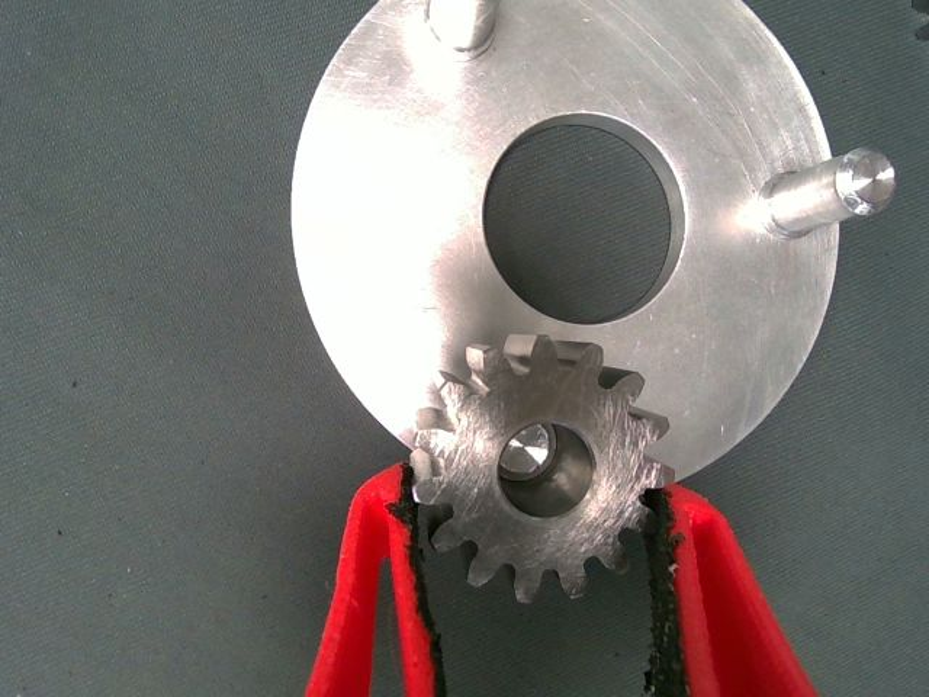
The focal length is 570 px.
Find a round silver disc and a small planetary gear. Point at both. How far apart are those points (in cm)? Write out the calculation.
Round silver disc: at (411, 127), depth ≈ 12.7 cm
Small planetary gear: at (537, 494), depth ≈ 9.3 cm
Difference in the image plane ≈ 7.8 cm
Depth difference = 12.7 - 9.3 = 3.4 cm
Total distance = √(difference in the image plane² + depth difference²) = √(7.8² + 3.4²) = 8.5 cm
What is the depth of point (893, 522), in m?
0.154
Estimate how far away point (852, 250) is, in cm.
15.1
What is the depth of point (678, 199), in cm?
13.9
